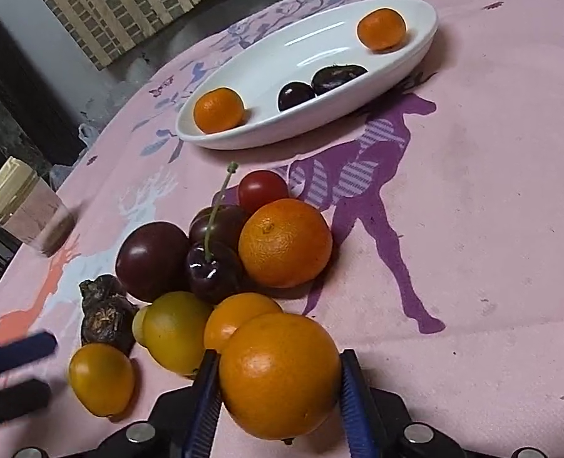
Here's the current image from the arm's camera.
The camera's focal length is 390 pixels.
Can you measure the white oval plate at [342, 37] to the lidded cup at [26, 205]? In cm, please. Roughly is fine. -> Straight line: 40cm.
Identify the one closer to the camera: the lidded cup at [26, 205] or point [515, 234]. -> Point [515, 234], it seems.
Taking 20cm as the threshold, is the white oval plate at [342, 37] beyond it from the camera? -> yep
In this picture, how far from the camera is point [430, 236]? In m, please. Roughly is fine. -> The depth is 0.16m.
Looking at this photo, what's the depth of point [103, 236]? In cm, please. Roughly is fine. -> Depth: 36cm.
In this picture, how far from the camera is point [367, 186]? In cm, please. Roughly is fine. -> The camera is 20cm from point [367, 186].
